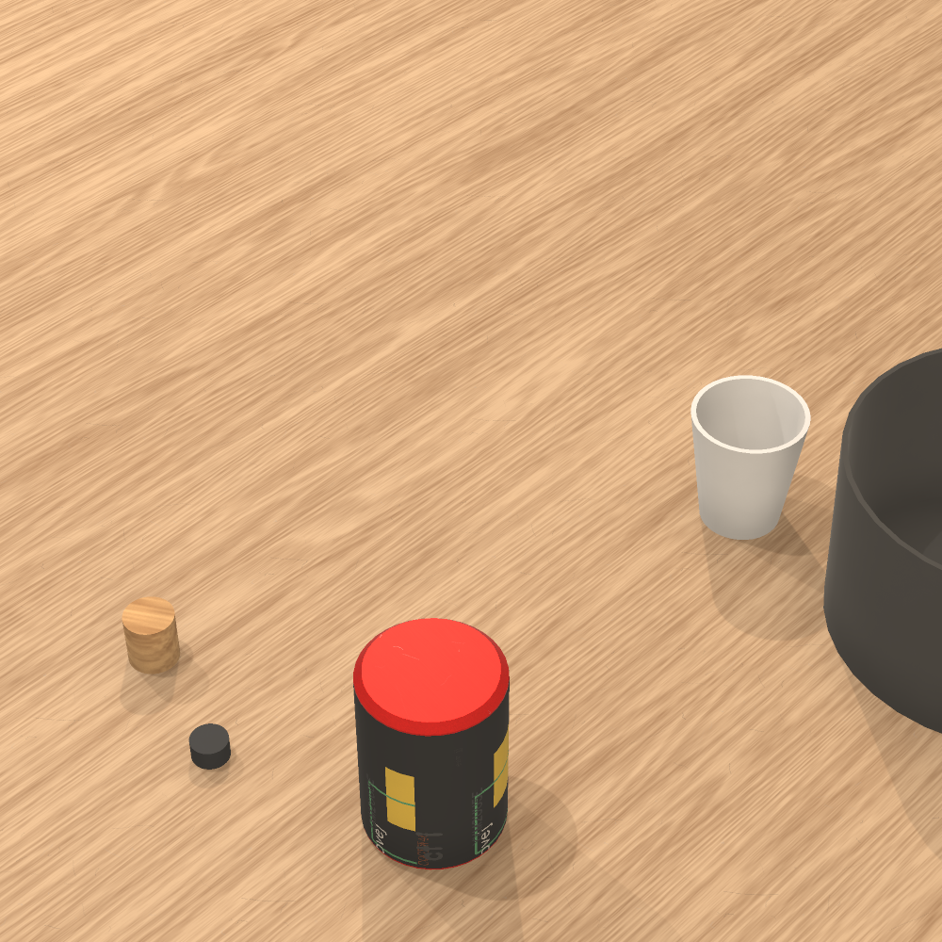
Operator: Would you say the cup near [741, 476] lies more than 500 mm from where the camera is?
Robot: Yep.
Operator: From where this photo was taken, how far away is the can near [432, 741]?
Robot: 982 mm.
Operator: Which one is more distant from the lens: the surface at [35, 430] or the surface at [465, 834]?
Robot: The surface at [35, 430].
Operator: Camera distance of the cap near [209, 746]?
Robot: 1095 mm.
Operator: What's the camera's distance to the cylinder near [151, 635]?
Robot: 1128 mm.
